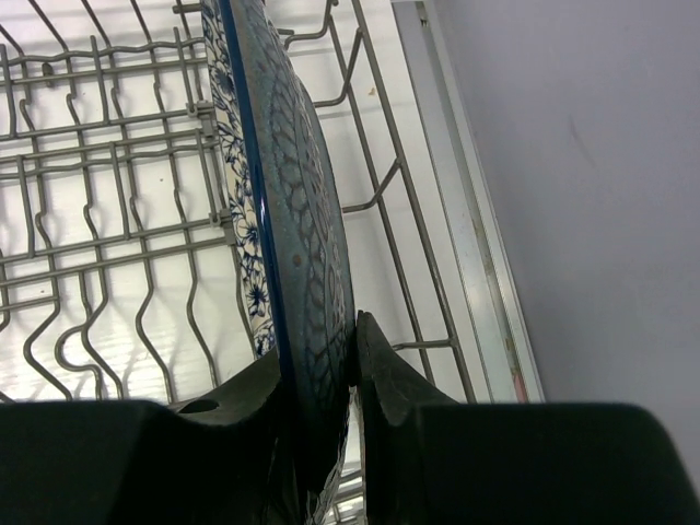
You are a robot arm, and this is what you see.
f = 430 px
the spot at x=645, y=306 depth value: 25 centimetres.
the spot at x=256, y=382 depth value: 9 centimetres.
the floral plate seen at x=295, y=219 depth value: 10 centimetres.
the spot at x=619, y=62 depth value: 23 centimetres.
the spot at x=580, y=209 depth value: 28 centimetres.
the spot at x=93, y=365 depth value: 27 centimetres.
